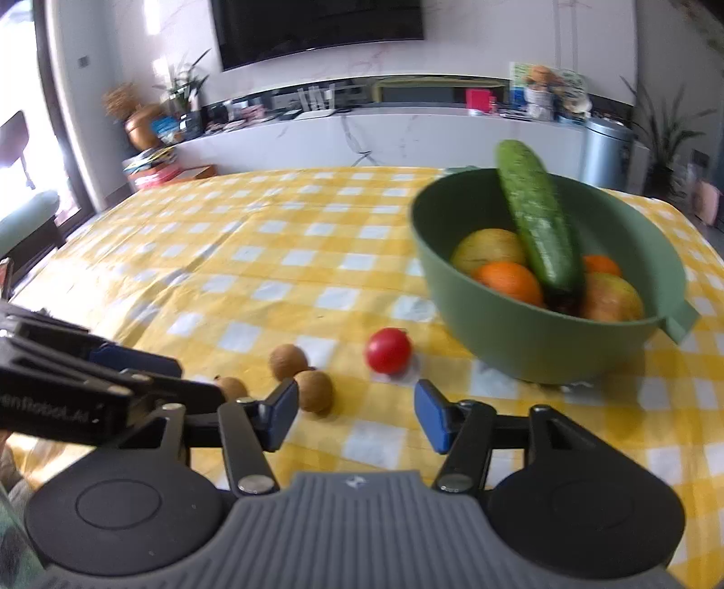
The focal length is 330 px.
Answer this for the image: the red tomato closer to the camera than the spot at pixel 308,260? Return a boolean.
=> true
